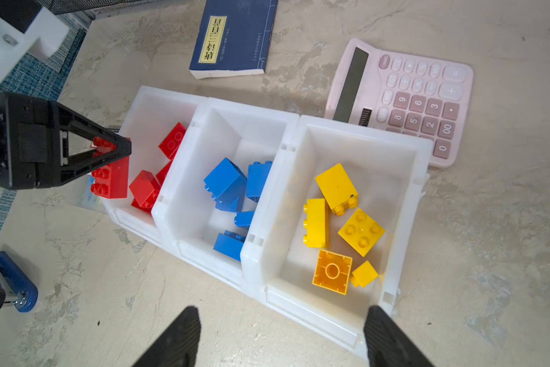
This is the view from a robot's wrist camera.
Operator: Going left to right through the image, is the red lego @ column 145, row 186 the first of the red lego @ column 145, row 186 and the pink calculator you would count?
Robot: Yes.
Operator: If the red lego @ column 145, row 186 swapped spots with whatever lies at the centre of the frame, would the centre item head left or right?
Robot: Left.
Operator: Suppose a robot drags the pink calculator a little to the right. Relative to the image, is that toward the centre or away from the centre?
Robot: Away from the centre.
